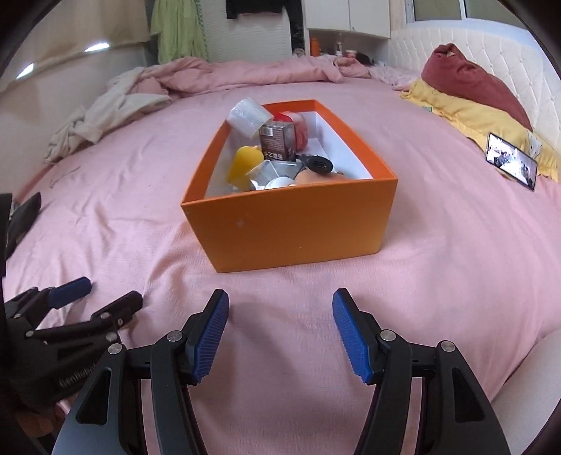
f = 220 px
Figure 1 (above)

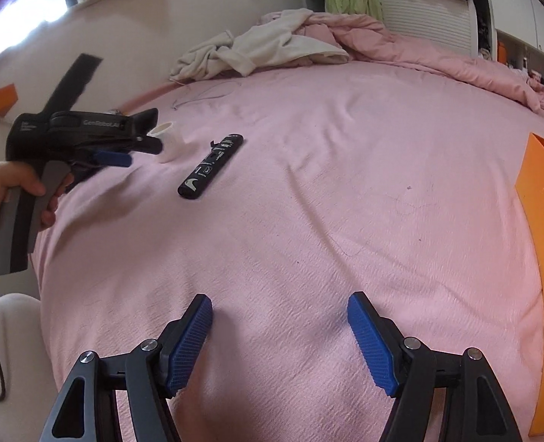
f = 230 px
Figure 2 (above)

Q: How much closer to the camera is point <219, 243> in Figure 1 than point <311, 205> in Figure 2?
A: 3.1 centimetres.
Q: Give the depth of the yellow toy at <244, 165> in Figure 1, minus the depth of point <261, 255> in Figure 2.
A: 6.7 centimetres.
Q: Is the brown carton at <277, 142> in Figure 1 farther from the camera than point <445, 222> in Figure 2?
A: Yes.
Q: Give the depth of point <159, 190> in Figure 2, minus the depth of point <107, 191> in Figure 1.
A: -5.2 centimetres.
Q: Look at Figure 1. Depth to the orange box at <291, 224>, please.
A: Around 12.6 centimetres.
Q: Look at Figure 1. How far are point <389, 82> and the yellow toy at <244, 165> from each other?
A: Around 124.8 centimetres.
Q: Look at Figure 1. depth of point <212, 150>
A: Around 18.0 centimetres.
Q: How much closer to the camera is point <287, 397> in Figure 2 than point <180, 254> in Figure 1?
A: 9.4 centimetres.
